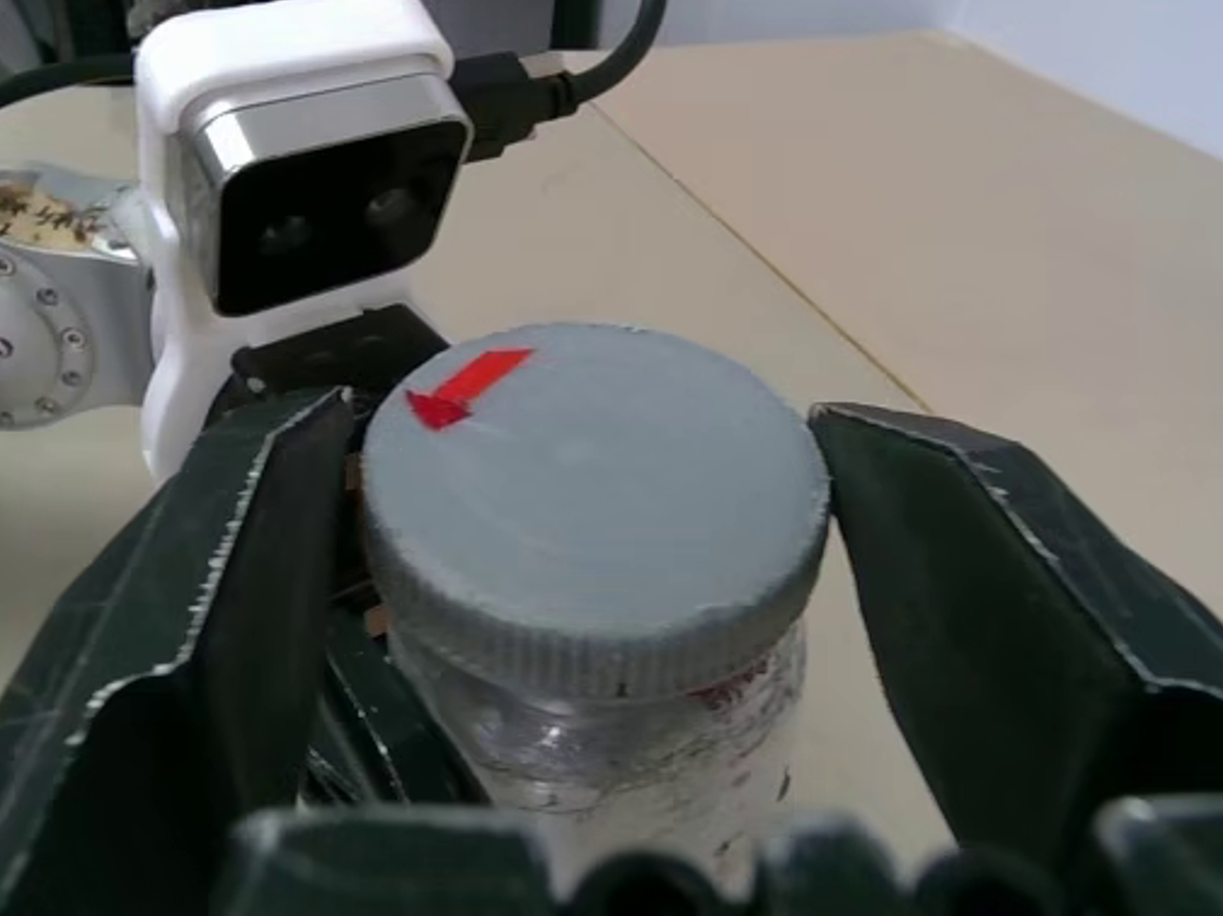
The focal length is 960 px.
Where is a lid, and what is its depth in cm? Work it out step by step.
Position in the image: (592, 493)
Edges: (369, 512), (827, 512)
Apparent span = 827 - 369 = 458 px
Actual span ~ 4.4 cm
Distance from the camera = focal length * actual span / apparent span = 960 * 4.4 / 458 = 9.2 cm
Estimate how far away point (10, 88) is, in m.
0.193
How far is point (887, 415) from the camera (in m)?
0.094
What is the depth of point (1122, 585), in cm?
6.3
